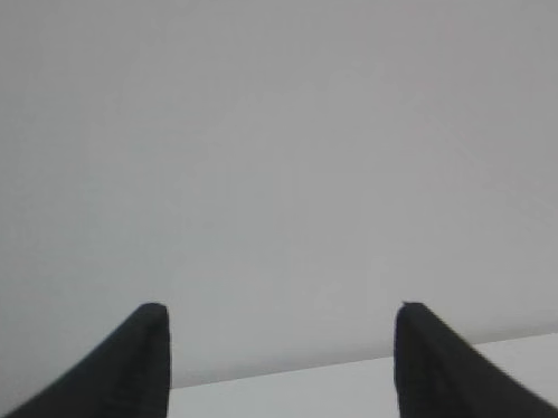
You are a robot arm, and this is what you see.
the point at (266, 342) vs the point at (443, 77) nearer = point at (443, 77)
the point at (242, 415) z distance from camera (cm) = 61.0
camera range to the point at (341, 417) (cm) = 58.2
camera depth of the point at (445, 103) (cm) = 57.6
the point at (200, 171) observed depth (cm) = 59.9
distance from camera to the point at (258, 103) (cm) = 57.1
